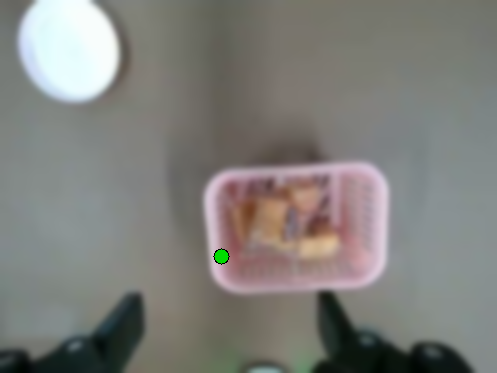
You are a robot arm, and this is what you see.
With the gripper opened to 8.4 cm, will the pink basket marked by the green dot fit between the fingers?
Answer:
No
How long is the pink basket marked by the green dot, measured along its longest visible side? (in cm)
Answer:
26.6 cm
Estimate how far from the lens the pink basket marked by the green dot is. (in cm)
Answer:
48.9 cm
